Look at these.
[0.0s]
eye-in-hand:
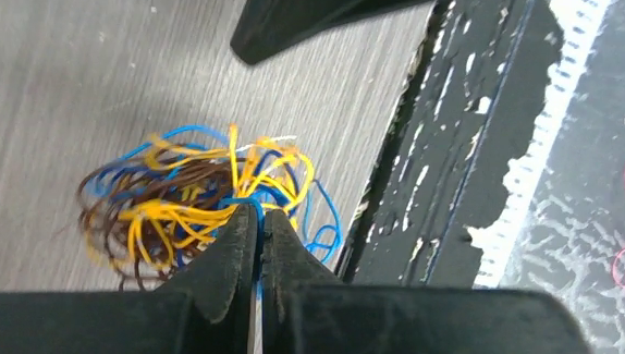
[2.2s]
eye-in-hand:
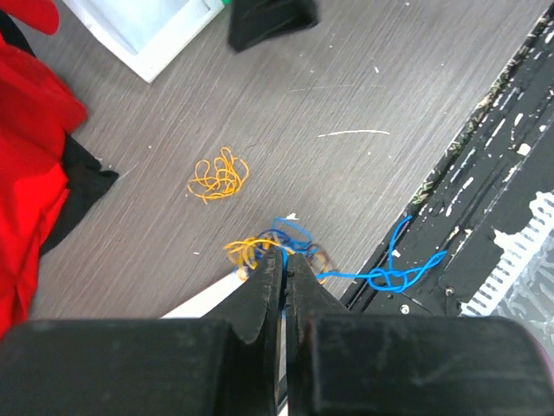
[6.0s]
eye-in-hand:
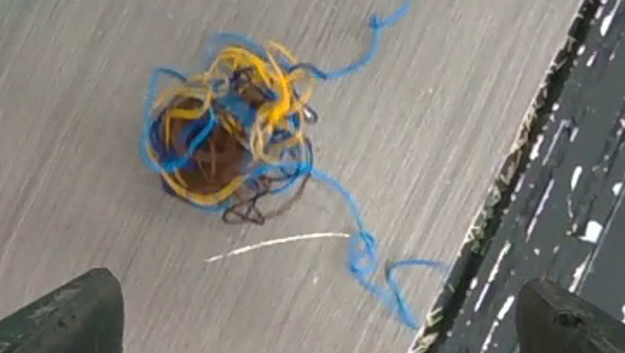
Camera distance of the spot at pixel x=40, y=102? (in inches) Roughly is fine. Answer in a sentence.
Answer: The camera is separated from the spot at pixel x=40, y=102 by 16 in.
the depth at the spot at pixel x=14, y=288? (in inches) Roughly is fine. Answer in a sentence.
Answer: Along the camera's viewing axis, the spot at pixel x=14, y=288 is 16 in out.
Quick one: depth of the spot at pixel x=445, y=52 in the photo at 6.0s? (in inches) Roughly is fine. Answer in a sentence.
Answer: The spot at pixel x=445, y=52 in the photo at 6.0s lies at roughly 17 in from the camera.
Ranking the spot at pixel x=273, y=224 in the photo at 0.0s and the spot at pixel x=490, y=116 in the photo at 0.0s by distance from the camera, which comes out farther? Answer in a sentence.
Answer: As for the spot at pixel x=273, y=224 in the photo at 0.0s and the spot at pixel x=490, y=116 in the photo at 0.0s, the farther away is the spot at pixel x=490, y=116 in the photo at 0.0s.
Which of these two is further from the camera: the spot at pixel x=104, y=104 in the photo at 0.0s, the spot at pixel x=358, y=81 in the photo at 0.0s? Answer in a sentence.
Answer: Of the spot at pixel x=104, y=104 in the photo at 0.0s and the spot at pixel x=358, y=81 in the photo at 0.0s, the one with the larger depth is the spot at pixel x=358, y=81 in the photo at 0.0s.
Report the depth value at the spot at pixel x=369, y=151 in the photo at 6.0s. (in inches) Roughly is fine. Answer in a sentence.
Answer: The spot at pixel x=369, y=151 in the photo at 6.0s appears at a camera distance of 17 in.
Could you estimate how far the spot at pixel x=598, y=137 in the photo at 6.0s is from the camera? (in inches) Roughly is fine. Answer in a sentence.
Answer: The camera sees the spot at pixel x=598, y=137 in the photo at 6.0s at a depth of 17 in.
